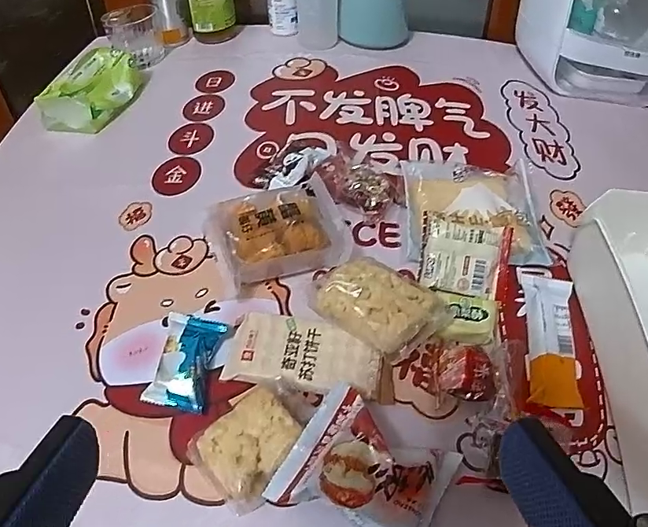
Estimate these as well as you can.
[request] Is the surface at <455, 477> nearer to the camera than the surface at <405, 291>, or the other way round?
[reply] The surface at <455, 477>
[request] Which is farther out, the surface at <230, 181> or the surface at <459, 513>?
[reply] The surface at <230, 181>
[request] The surface at <397, 466> and the surface at <16, 179>: which is further from the camera?
[reply] The surface at <16, 179>
[request] Where along the depth axis is the surface at <271, 478>, counting from the camera, in millimetres? A rough figure will do.
[reply] 301 millimeters
